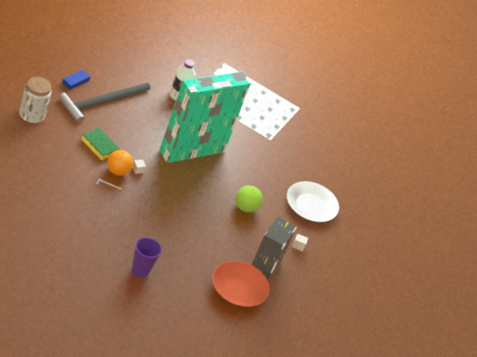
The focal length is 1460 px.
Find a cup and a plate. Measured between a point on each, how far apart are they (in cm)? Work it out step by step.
Cup: pixel (145, 256), depth ~ 402.6 cm
Plate: pixel (312, 201), depth ~ 451.4 cm
Gap in the image plane ~ 50.6 cm
Depth gap = 451.4 - 402.6 = 48.8 cm
Straight-line distance = sqrt(gap in the image plane**2 + depth gap**2) = sqrt(50.6**2 + 48.8**2) = 70.3 cm
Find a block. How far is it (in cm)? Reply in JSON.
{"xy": [299, 242], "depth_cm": 433.7}
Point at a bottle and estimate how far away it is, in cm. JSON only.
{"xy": [181, 75], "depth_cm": 460.6}
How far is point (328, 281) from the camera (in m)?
4.299
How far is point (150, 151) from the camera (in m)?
4.474
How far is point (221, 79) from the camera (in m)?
4.343
